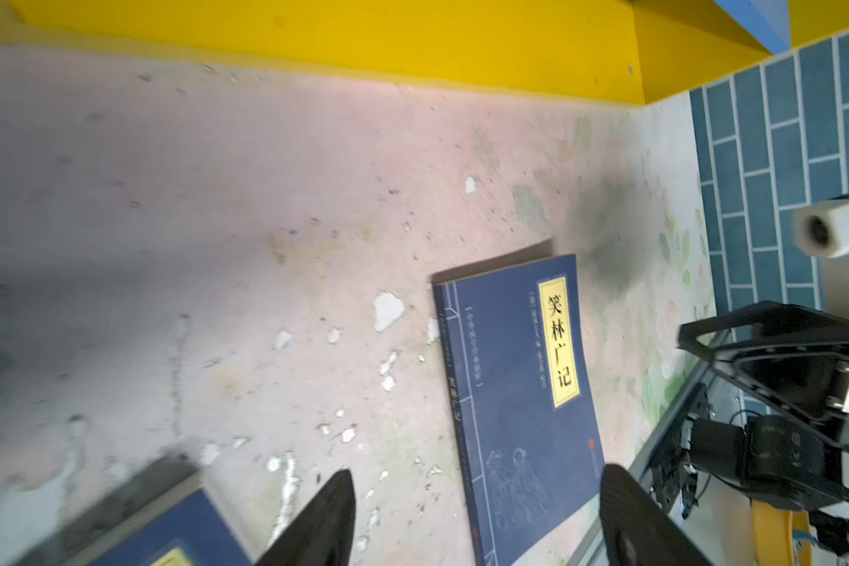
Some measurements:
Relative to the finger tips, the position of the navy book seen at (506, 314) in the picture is higher.
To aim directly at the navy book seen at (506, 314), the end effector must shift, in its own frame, down.
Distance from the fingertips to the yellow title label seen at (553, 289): 203 mm.
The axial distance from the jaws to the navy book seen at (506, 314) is 152 mm.
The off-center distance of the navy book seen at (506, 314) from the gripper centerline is 24 mm to the right.
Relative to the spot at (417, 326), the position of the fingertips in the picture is lower.
